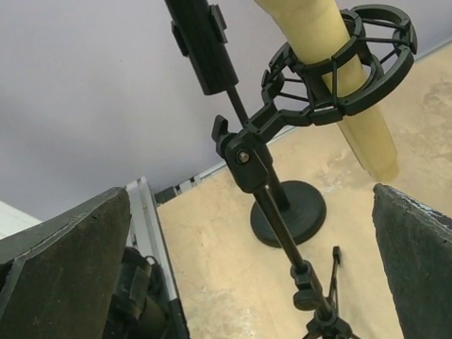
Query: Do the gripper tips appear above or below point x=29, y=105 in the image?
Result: below
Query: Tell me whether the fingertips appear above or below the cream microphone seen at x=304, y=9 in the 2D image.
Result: below
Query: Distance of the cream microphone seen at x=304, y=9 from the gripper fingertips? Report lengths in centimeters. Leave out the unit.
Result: 12.0
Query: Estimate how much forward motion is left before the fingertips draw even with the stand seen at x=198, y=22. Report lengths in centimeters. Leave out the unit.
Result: 24.0
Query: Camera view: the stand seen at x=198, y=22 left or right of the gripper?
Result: left
